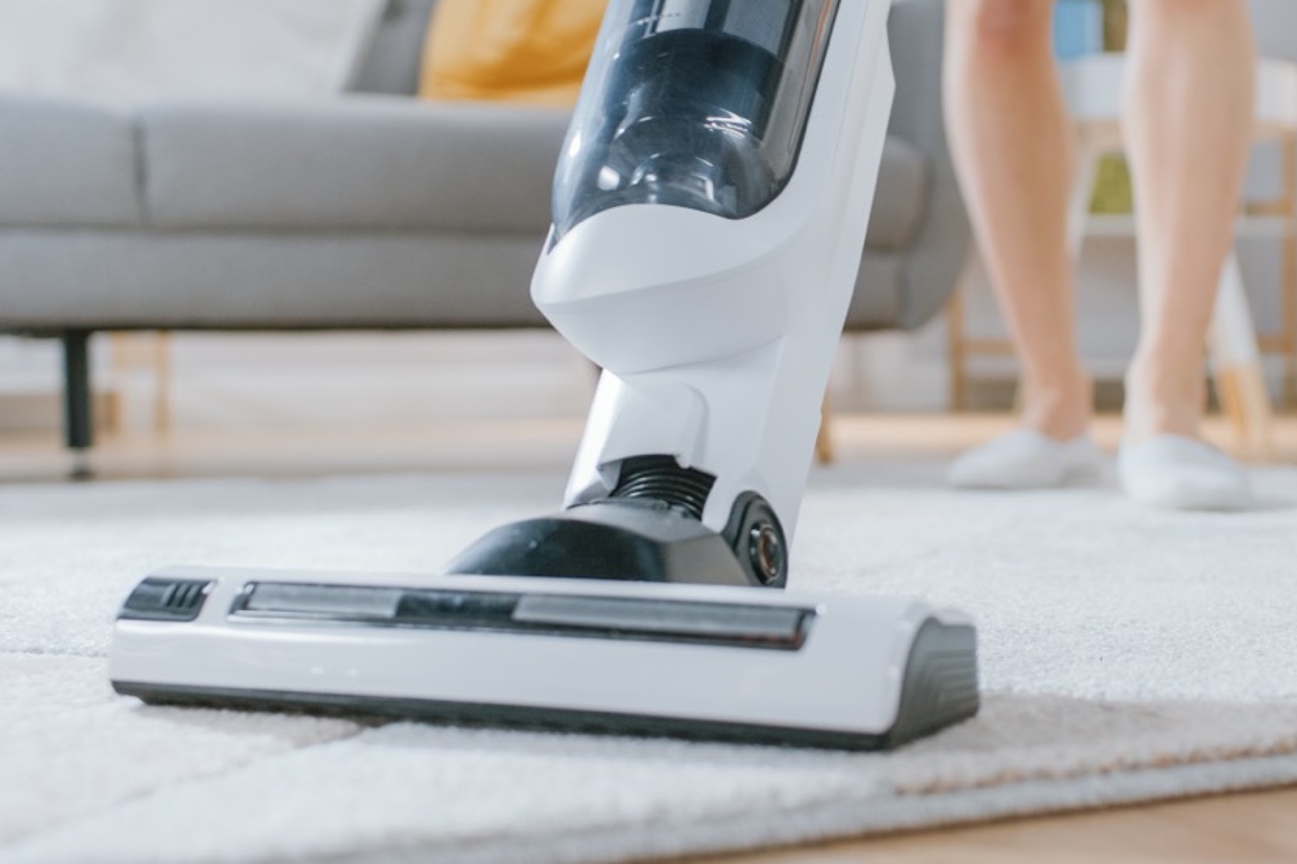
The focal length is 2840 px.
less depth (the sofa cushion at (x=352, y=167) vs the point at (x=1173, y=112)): the point at (x=1173, y=112)
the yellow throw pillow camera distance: 3.71 metres
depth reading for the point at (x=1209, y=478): 2.52 metres
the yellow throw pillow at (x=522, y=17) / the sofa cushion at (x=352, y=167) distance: 0.69 metres
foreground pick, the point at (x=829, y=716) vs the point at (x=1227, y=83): the point at (x=829, y=716)
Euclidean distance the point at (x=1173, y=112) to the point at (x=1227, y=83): 0.06 metres
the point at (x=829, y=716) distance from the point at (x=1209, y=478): 0.94 metres
